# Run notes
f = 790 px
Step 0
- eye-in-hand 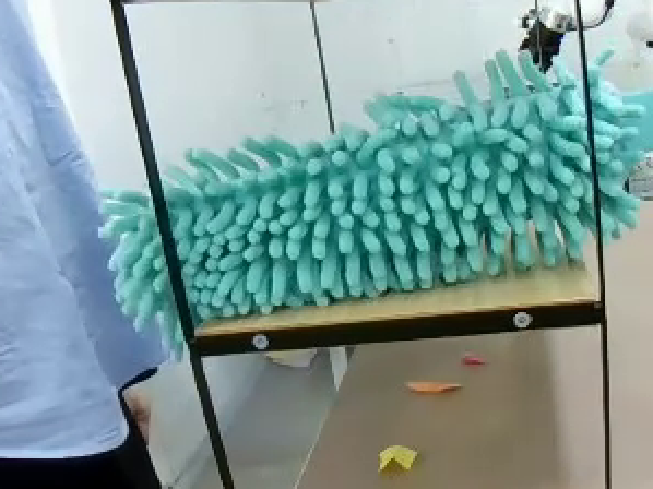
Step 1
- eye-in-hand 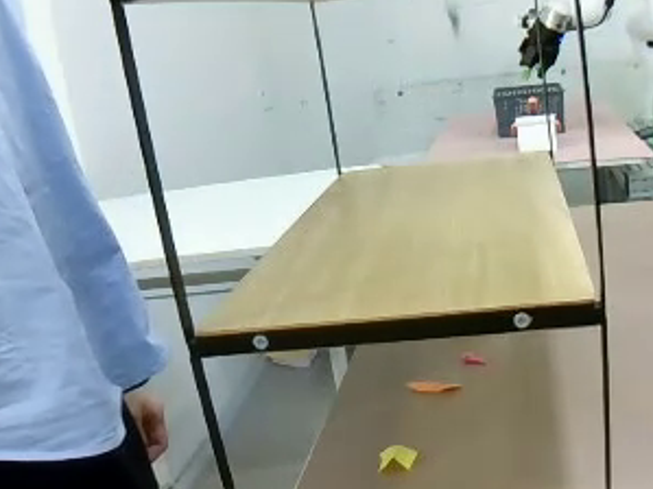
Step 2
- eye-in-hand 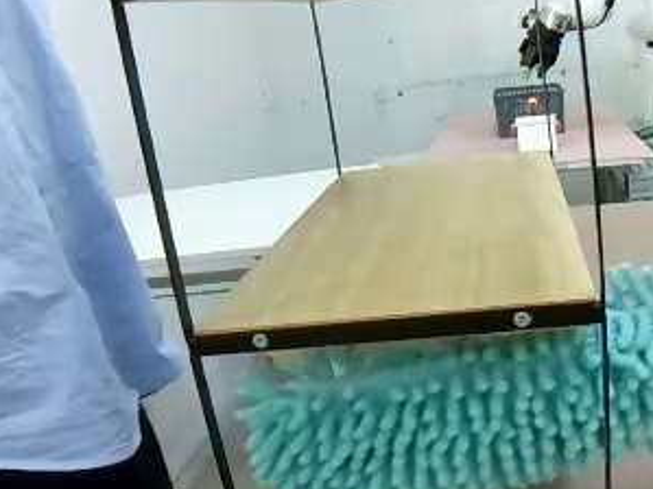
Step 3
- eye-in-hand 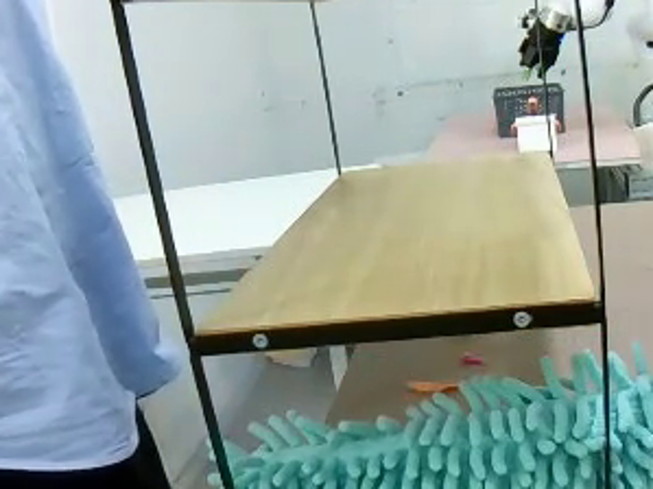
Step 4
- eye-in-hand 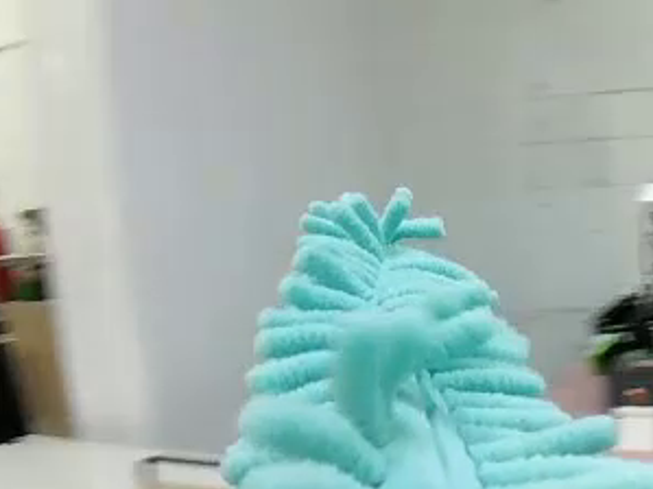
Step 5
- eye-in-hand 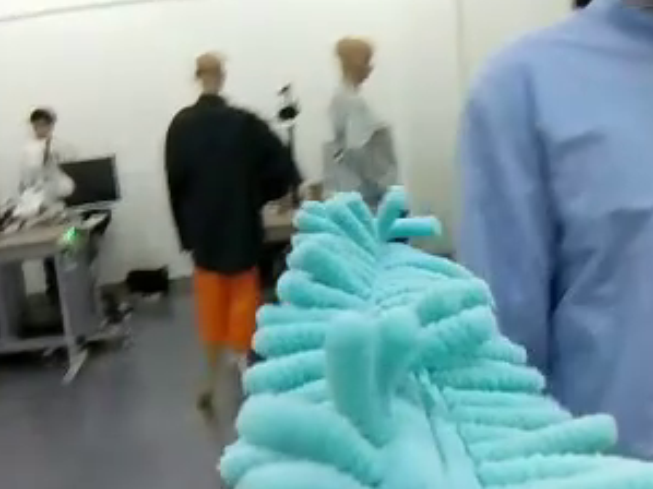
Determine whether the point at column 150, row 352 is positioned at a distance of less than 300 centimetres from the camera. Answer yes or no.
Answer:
No.
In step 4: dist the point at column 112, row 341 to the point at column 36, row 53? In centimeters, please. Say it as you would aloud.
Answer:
Seventy-seven centimetres.
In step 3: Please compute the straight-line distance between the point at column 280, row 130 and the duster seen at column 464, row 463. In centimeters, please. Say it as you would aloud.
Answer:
Three hundred thirty-eight centimetres.
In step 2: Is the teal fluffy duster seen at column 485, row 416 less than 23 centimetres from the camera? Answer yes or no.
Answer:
No.
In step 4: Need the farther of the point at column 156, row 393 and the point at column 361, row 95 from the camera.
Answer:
The point at column 361, row 95.
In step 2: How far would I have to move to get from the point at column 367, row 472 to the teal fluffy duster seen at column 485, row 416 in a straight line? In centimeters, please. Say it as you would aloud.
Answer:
Seven centimetres.
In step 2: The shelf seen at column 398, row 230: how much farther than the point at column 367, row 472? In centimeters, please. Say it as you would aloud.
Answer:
Eleven centimetres.
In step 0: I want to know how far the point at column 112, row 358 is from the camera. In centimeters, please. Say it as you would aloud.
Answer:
Seventy-two centimetres.
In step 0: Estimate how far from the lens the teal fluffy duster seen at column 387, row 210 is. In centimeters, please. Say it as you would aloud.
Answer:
Thirty-six centimetres.
